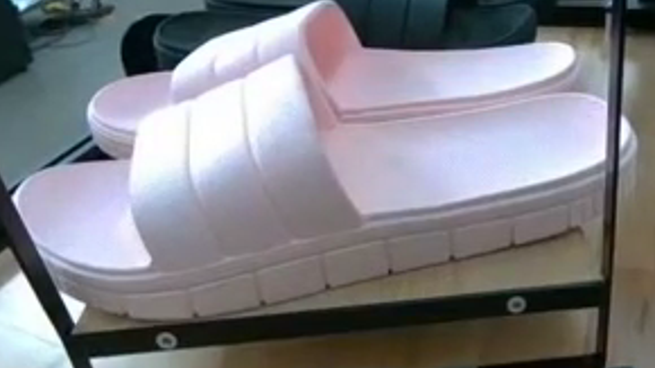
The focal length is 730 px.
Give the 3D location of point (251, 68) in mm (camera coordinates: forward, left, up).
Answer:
(358, 32, 52)

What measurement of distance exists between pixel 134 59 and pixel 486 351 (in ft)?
1.554

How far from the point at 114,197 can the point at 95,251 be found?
0.126 feet

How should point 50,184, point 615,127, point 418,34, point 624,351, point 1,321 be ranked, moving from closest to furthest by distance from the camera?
point 615,127 → point 624,351 → point 50,184 → point 1,321 → point 418,34

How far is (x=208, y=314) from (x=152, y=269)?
0.98 inches

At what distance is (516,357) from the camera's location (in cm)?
28.9

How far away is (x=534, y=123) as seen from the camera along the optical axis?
1.033 ft

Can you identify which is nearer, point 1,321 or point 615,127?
point 615,127

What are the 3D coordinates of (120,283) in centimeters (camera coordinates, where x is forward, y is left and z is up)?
(26.9, 6.9, -3.5)

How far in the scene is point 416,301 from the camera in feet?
0.860

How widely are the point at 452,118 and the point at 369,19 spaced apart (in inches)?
5.22

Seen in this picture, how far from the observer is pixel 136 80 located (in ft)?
1.414

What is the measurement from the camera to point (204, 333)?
27.5cm

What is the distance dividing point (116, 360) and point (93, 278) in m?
0.073

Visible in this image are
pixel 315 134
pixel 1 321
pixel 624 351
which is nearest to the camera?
pixel 315 134

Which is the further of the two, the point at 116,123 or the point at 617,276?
the point at 116,123

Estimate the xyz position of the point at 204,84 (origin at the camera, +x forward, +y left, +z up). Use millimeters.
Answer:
(368, 54, 45)

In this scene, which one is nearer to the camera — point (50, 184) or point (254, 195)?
point (254, 195)

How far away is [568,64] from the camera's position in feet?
1.191

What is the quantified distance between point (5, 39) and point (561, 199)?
12.575ft

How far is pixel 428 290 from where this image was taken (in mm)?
264

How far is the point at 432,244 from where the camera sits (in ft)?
0.873

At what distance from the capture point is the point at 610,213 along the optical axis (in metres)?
0.250
